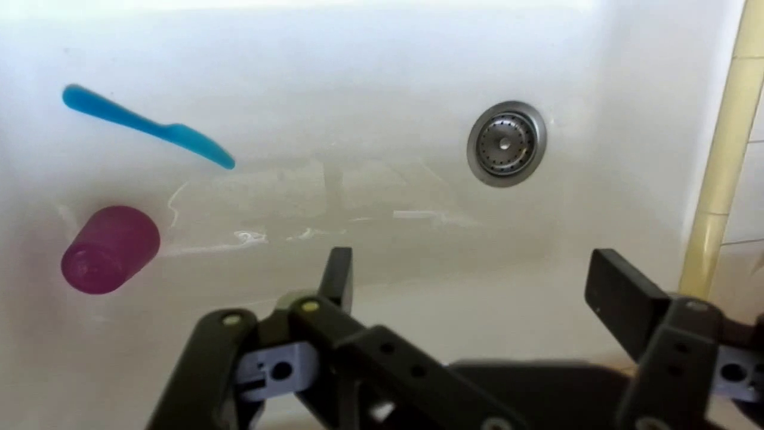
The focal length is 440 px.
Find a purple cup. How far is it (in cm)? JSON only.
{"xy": [110, 250], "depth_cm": 42.5}
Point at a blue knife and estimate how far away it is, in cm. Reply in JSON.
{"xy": [148, 126], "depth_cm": 46.7}
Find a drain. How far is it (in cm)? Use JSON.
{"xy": [506, 143], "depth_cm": 57.6}
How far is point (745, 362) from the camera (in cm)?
11.1
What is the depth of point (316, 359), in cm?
11.2
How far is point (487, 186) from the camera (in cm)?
58.7
